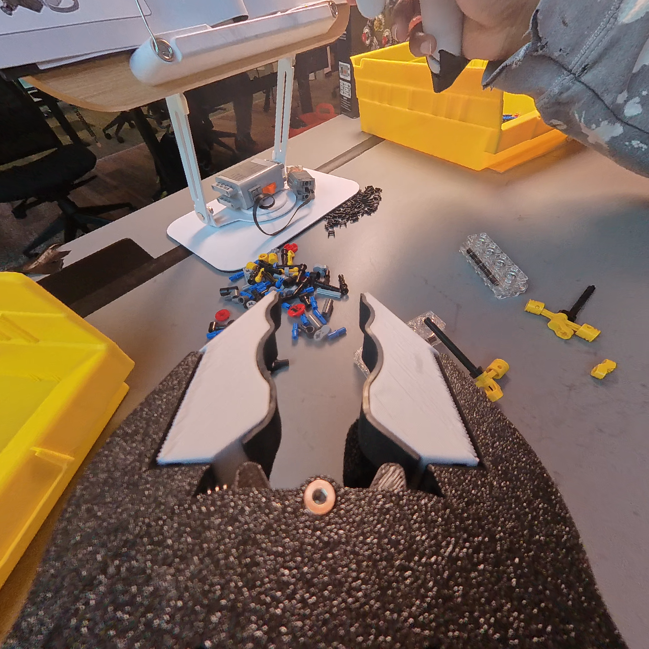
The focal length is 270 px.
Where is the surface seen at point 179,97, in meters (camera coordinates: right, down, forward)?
(-0.115, -0.180, 0.216)

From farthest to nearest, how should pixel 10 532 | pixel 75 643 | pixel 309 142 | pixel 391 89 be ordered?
pixel 309 142, pixel 391 89, pixel 10 532, pixel 75 643

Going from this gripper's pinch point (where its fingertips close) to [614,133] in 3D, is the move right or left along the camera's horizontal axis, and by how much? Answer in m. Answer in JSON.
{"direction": "right", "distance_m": 0.251}

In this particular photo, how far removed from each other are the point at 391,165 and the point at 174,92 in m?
0.303

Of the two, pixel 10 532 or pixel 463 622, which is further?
pixel 10 532

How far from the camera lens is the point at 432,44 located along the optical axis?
0.244 meters

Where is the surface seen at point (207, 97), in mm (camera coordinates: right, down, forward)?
(-632, -1225, 1470)

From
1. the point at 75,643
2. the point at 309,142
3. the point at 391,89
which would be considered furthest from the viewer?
the point at 309,142

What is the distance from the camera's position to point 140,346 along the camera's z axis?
235mm

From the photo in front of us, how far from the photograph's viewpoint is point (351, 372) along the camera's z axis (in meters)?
0.197

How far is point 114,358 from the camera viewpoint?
0.570 feet

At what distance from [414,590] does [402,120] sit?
0.526m

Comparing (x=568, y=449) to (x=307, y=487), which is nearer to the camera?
(x=307, y=487)

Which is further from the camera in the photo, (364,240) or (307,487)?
(364,240)

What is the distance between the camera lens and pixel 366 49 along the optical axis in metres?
0.492

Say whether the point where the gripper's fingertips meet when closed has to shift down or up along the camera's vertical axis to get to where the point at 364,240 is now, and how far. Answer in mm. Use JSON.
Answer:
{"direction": "up", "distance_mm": 77}

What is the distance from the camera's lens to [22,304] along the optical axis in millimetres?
150

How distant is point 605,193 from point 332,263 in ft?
1.021

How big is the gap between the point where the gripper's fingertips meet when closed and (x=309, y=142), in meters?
0.485

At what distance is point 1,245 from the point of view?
70.48 inches

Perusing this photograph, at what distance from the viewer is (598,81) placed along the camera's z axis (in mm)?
218

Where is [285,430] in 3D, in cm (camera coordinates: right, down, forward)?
(-2.5, 6.8, 17.6)

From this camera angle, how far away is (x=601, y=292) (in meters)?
0.215

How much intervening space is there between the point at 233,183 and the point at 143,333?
19.7cm

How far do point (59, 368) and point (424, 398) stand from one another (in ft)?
0.836

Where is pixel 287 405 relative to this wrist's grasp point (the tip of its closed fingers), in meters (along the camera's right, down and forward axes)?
(-0.025, 0.070, 0.033)

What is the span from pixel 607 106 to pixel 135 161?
3426 millimetres
